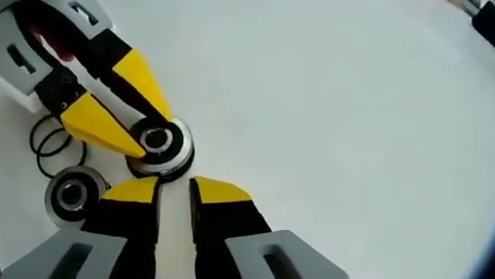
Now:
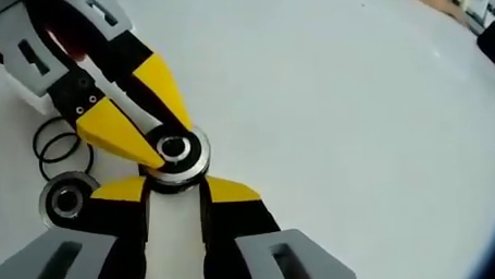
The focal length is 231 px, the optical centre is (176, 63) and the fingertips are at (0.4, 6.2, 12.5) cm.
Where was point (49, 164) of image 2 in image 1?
[45, 157]
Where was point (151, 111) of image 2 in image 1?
[134, 105]
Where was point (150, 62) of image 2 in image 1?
[129, 57]
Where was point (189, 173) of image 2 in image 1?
[172, 163]
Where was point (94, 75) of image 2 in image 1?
[76, 73]
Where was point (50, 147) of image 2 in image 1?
[46, 143]
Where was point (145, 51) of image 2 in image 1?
[124, 47]
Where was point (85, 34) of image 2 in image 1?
[69, 35]
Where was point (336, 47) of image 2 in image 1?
[324, 33]
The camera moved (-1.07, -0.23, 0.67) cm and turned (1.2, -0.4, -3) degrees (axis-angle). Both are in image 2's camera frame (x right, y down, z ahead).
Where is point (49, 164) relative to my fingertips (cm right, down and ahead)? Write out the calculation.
Same point in image 1: (45, 157)
Lens distortion: too large to triangulate
Estimated depth ≈ 13.6 cm
Right of the camera ≈ -9.1 cm
Down from the camera ≈ 7.2 cm
Offset = (right, down, depth) − fingertips = (-9.1, 7.2, 13.6) − (0.4, 6.2, 12.5) = (-9.5, 1.0, 1.1) cm
Is that point where the fingertips would close? no
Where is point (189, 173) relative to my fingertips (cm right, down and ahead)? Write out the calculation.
Same point in image 1: (172, 163)
Lens distortion: small
With the camera's turn undone = (172, 163) rotated by (-1.2, 0.4, 3) degrees = (168, 168)
Disparity in x = 168 − 189 = -21 px
Pixels from centre = 168 − 176 = -8 px
Depth = (focal length × move right − pixels from centre × move ahead) ÷ disparity = (231 × (-1.07) − (-8) × 0.67) ÷ (-21) = (-247.17 − (-5.36)) ÷ (-21) = -241.81 ÷ (-21) = 11.5 cm
Right of the camera ≈ 0.7 cm
Down from the camera ≈ 6.0 cm
Offset = (right, down, depth) − fingertips = (0.7, 6.0, 11.5) − (0.4, 6.2, 12.5) = (0.3, -0.2, -1.0) cm
Is that point where the fingertips would close? yes
